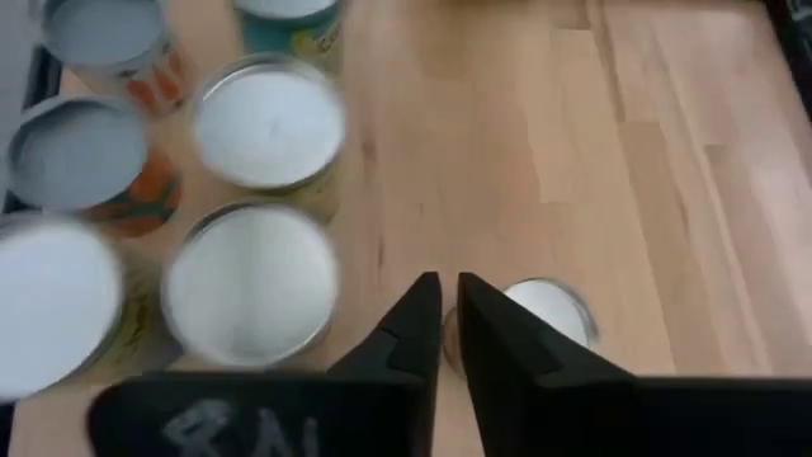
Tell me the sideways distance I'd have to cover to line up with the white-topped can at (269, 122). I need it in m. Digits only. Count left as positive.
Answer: +0.074
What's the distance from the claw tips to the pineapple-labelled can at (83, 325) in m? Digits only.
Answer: 0.143
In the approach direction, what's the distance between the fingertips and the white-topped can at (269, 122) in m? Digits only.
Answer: 0.098
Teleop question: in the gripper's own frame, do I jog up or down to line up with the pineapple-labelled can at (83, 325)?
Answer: down
